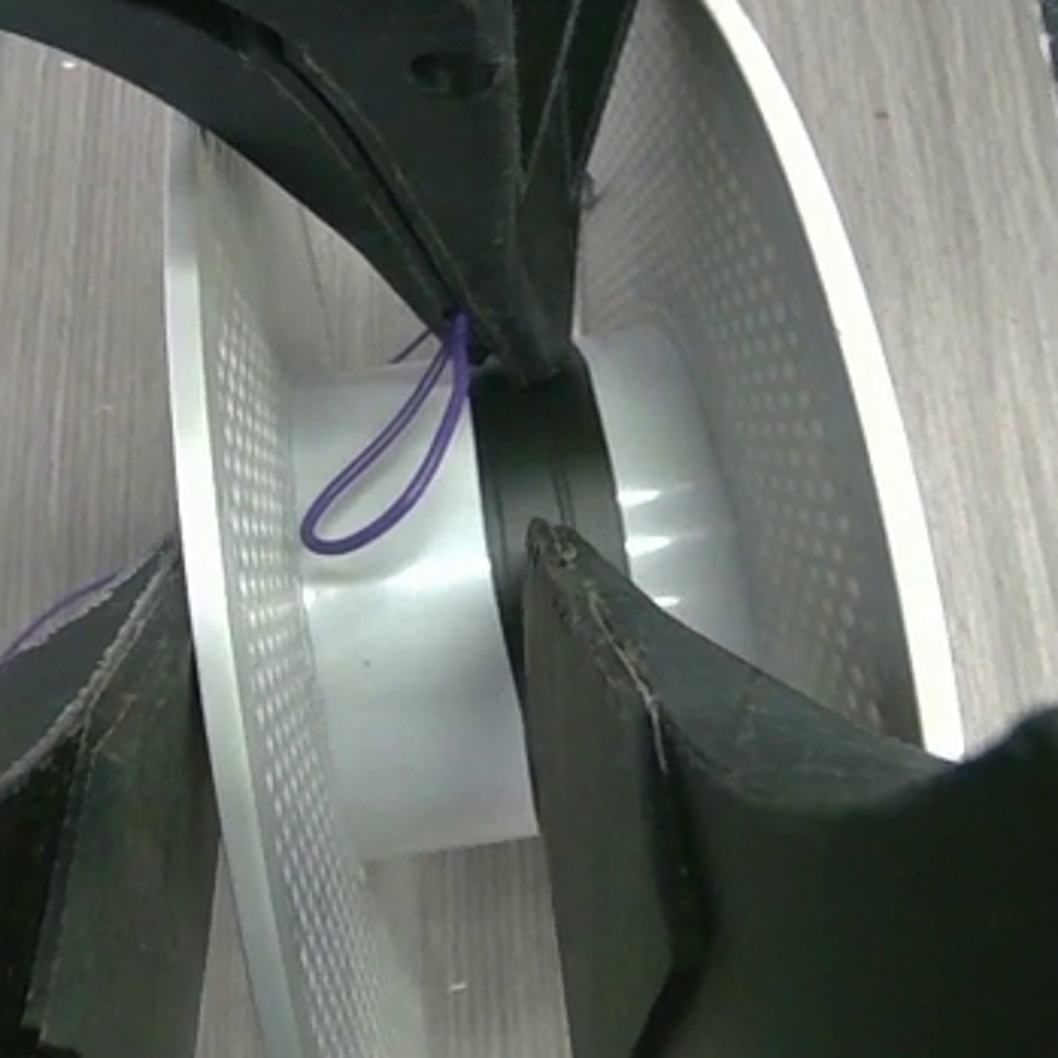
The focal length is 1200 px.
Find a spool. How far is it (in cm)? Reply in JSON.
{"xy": [726, 435], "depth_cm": 16.4}
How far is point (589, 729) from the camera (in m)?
0.09
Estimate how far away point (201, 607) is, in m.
0.11
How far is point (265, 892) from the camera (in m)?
0.11
